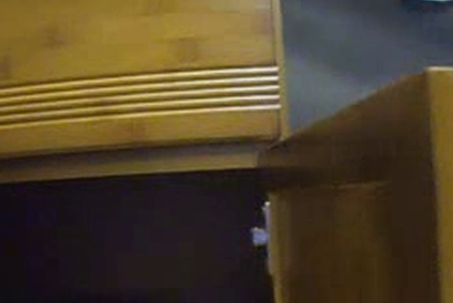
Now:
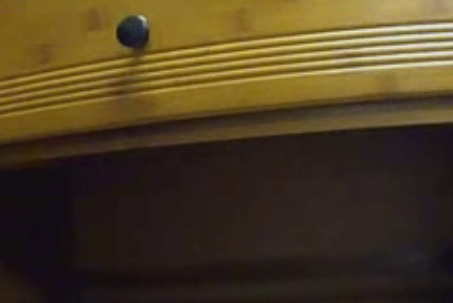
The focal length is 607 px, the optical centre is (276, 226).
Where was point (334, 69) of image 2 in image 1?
[84, 117]
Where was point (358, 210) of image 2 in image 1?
[164, 244]
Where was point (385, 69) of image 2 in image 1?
[133, 117]
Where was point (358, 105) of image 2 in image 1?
[107, 151]
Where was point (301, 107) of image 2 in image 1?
[54, 153]
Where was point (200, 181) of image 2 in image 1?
[13, 213]
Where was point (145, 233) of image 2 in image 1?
out of view
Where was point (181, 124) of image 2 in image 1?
out of view
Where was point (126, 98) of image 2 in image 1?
out of view
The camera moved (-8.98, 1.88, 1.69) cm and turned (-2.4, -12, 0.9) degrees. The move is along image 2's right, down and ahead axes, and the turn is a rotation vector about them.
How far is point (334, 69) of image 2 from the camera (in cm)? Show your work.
In image 1: (84, 117)
Lens distortion: too large to triangulate
Depth by eye ≈ 40.9 cm
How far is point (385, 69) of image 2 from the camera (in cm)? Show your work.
In image 1: (133, 117)
Lens distortion: too large to triangulate
Depth by eye ≈ 40.4 cm
